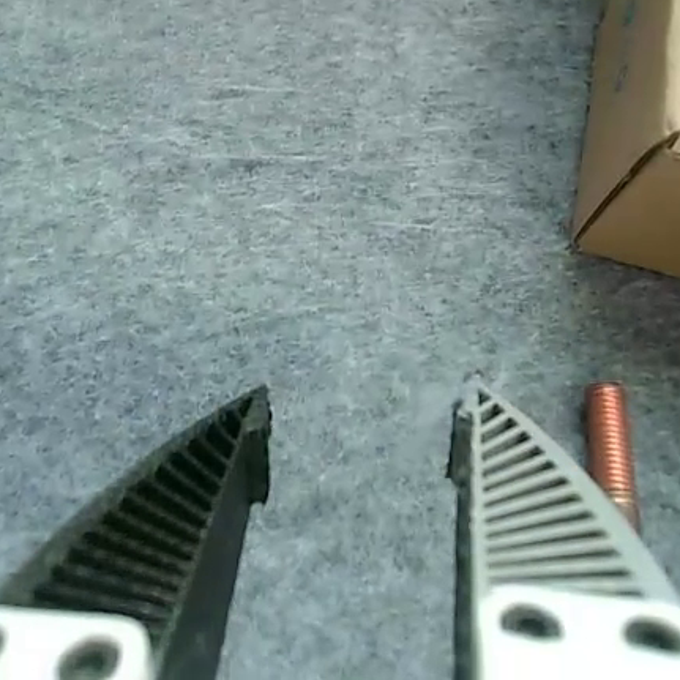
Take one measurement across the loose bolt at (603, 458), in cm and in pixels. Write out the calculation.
Actual size ≈ 1.1 cm
Opposite edges: (587, 460), (634, 456)
Apparent size = √((634 − 587)² + (460 − 456)²) = 47 px
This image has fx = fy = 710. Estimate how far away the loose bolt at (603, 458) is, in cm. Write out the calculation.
Depth = focal length × actual size ÷ apparent size = 710 × 1.1 ÷ 47 = 16.6 cm
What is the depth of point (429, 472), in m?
0.170
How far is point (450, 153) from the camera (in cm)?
20.9
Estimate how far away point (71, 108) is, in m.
0.210
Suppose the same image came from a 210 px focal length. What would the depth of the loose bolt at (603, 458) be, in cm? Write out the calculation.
Depth = focal length × actual size ÷ apparent size = 210 × 1.1 ÷ 47 = 4.9 cm
